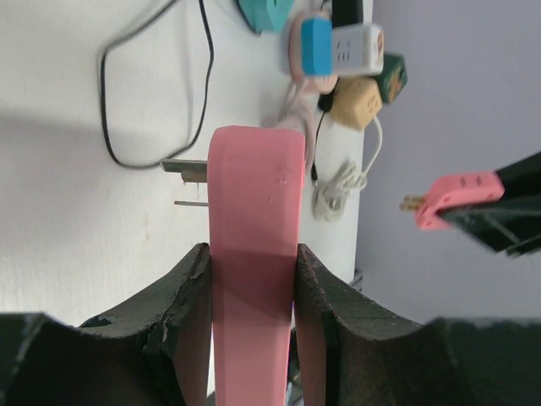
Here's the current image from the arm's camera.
Depth reading at the socket near (254, 203)? Reply in plain English.
Answer:
Along the camera's viewing axis, the socket near (254, 203) is 12 cm out.
So how far away from us is the plug near (453, 193) in this picture? Reply in plain English.
Answer:
From where the picture was taken, the plug near (453, 193) is about 30 cm away.
Quick one: depth of the surface at (147, 265)? Reply in plain English.
Answer:
The depth at the surface at (147, 265) is 27 cm.
